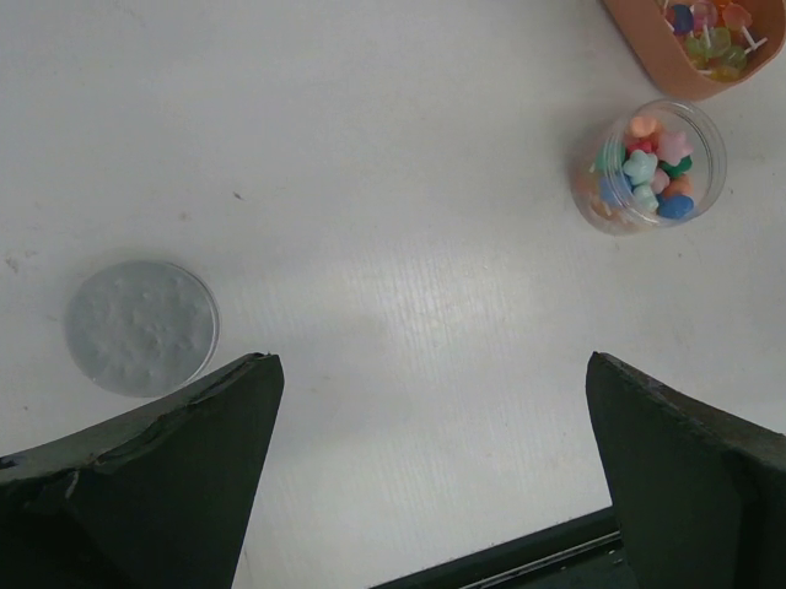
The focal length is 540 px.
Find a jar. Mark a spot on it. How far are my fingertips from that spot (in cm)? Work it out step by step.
Where the fingertips would meet: pixel (430, 365), depth ≈ 14.9 cm
Jar: pixel (618, 209), depth ≈ 36.2 cm
Ahead = object depth - fingertip depth = 36.2 - 14.9 = 21.3 cm
Right of the fingertips ≈ 12.5 cm
Down from the fingertips ≈ -8.0 cm
Total distance = √(ahead² + right² + down²) = √(21.3² + 12.5² + (-8.0)²) = 26.0 cm
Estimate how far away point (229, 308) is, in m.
0.34
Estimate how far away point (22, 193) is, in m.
0.32
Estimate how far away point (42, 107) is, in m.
0.32
